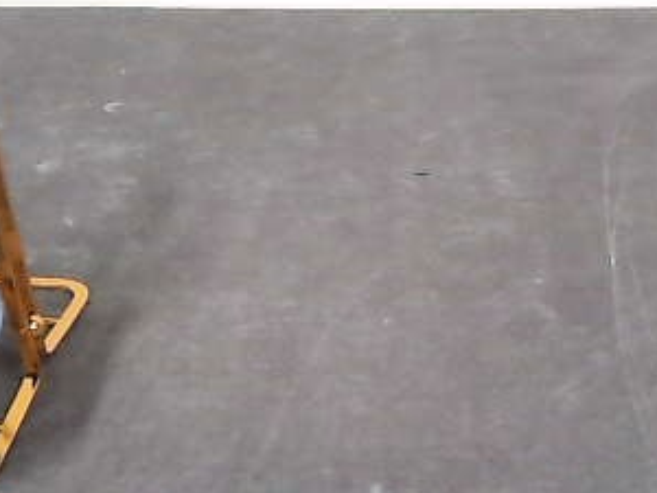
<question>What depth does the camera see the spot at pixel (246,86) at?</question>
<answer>60 cm</answer>
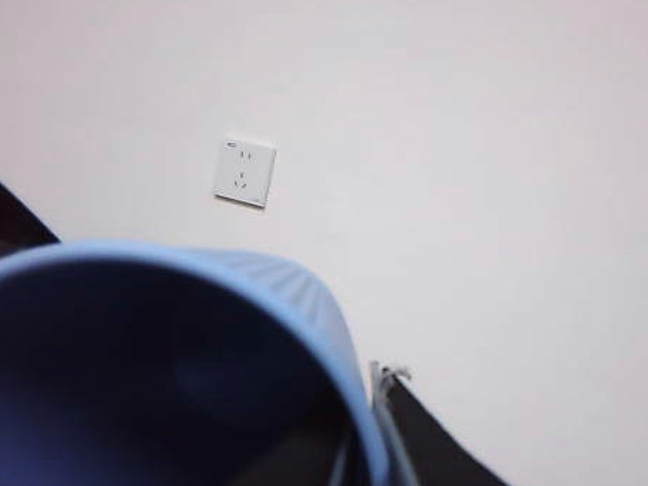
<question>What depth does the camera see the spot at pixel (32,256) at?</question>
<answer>12 cm</answer>
